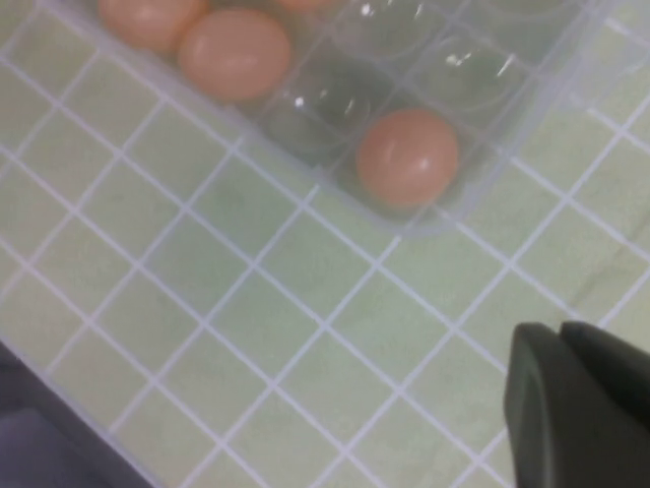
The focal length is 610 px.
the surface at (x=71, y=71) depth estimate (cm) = 35.5
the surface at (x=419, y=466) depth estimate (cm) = 29.9
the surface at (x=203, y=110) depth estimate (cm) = 33.7
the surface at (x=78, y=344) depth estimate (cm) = 33.9
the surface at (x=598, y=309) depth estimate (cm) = 29.1
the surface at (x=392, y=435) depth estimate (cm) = 30.3
